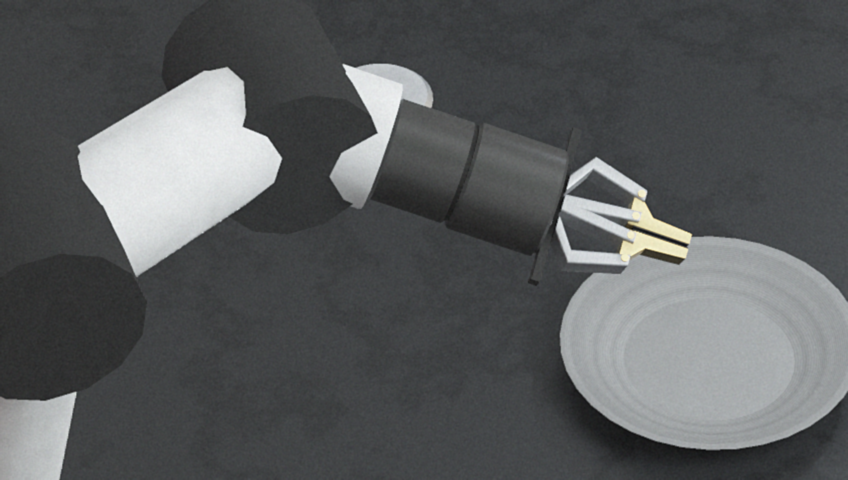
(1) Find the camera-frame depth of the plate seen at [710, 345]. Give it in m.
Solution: 1.89
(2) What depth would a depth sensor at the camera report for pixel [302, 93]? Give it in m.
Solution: 1.52
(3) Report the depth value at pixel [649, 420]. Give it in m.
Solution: 1.83
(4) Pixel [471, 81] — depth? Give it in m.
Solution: 2.12
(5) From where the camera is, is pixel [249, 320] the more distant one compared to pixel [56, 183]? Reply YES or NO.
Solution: YES
